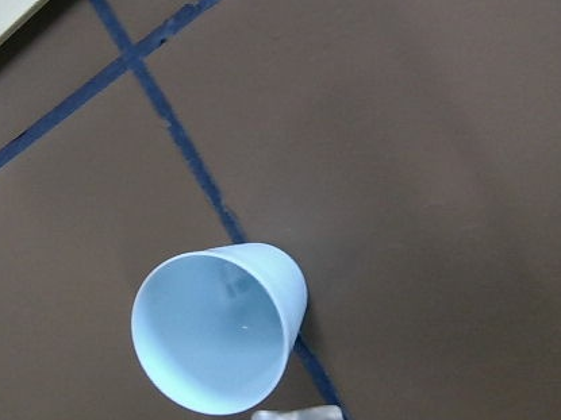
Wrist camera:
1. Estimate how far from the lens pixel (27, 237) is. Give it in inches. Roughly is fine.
Along the camera's viewing axis, pixel (27, 237) is 16 inches out.
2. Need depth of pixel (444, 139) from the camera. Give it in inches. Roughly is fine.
From where the picture was taken, pixel (444, 139) is about 13 inches away.
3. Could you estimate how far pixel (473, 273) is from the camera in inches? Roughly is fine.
The estimated depth of pixel (473, 273) from the camera is 13 inches.
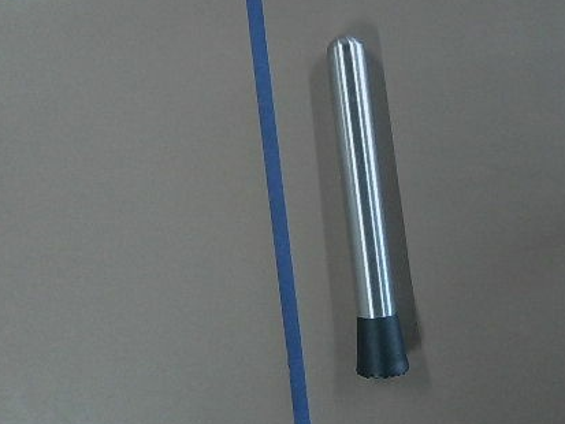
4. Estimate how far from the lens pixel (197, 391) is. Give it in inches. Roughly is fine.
Along the camera's viewing axis, pixel (197, 391) is 16 inches out.
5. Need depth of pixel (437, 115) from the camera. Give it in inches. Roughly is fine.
From where the picture was taken, pixel (437, 115) is about 16 inches away.
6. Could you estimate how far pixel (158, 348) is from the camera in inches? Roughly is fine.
The estimated depth of pixel (158, 348) from the camera is 16 inches.
